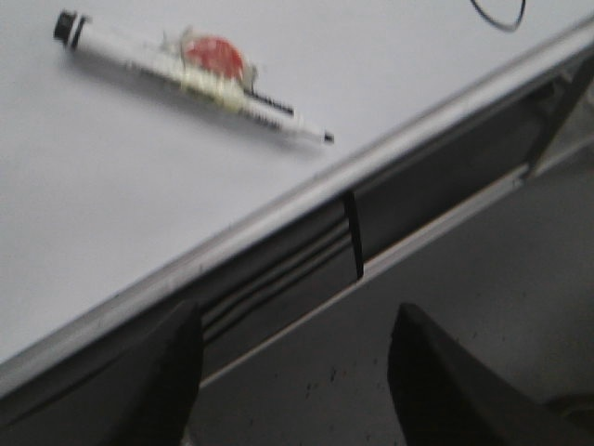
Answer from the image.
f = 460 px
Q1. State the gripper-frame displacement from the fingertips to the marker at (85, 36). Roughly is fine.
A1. The marker at (85, 36) is 89 millimetres to the left, 70 millimetres up and 114 millimetres forward.

